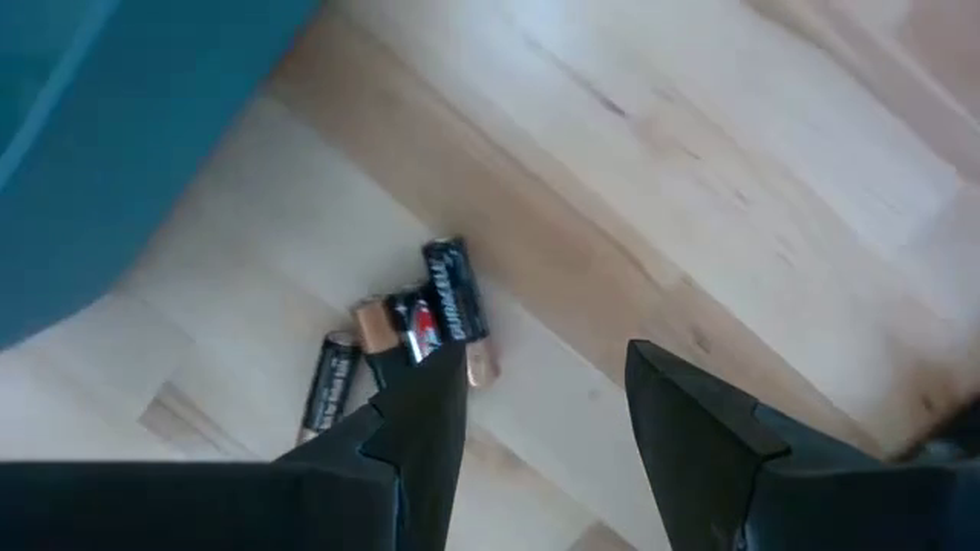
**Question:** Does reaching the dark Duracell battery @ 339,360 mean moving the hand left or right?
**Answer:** My answer: left.

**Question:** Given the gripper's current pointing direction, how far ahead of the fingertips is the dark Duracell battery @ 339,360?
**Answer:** 4.9 cm along the approach axis.

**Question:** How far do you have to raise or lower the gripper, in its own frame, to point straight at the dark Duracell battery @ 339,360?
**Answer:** Move 2.7 cm down.

